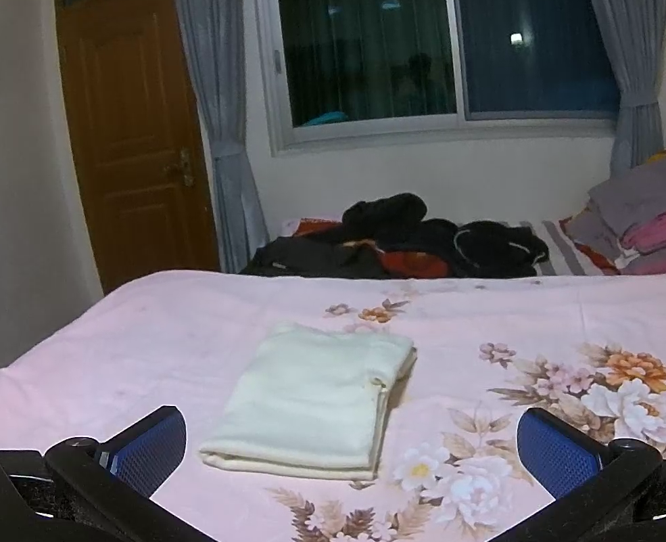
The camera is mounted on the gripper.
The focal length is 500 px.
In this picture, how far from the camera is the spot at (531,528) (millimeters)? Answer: About 62 millimeters
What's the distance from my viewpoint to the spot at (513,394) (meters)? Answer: About 0.551 meters
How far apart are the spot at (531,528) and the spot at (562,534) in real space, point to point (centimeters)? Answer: About 0.5 centimeters
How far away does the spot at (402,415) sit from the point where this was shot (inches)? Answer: About 21.4 inches
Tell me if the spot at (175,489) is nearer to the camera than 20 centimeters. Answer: No
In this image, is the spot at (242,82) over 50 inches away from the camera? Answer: Yes
